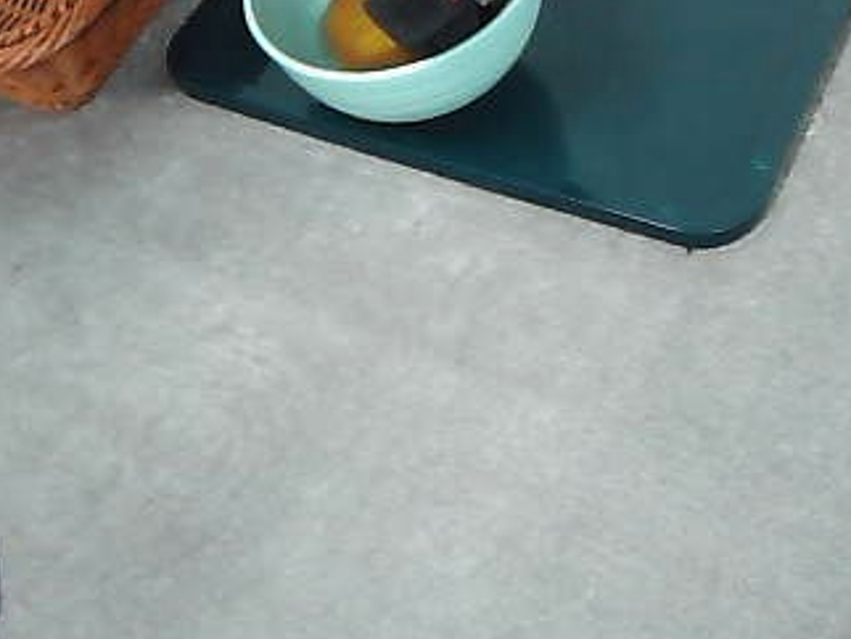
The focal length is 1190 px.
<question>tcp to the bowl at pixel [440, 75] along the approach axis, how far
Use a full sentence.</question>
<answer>Looking down the gripper's axis, the fingertips are behind the bowl at pixel [440, 75] by 0.330 m.</answer>
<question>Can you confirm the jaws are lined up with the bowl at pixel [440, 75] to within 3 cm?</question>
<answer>yes</answer>
